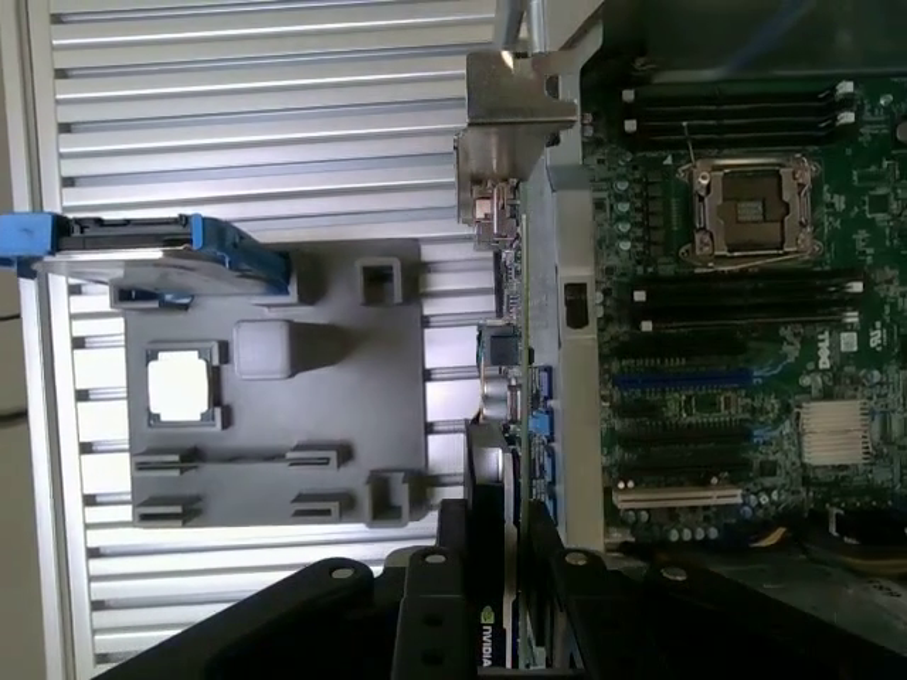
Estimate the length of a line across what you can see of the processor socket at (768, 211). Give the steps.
Real size ≈ 8.1 cm
Edges: (695, 213), (811, 210)
Size in pixels = √((811 - 695)² + (213 - 210)²) = 116 px
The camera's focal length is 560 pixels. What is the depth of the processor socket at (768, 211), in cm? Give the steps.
Distance from the camera = focal length × real size / size in pixels = 560 × 8.1 / 116 = 39.1 cm
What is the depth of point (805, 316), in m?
0.389
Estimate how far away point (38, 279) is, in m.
0.414
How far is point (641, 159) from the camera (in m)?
0.389
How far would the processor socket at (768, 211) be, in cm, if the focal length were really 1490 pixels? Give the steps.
Distance from the camera = focal length × real size / size in pixels = 1490 × 8.1 / 116 = 104.0 cm
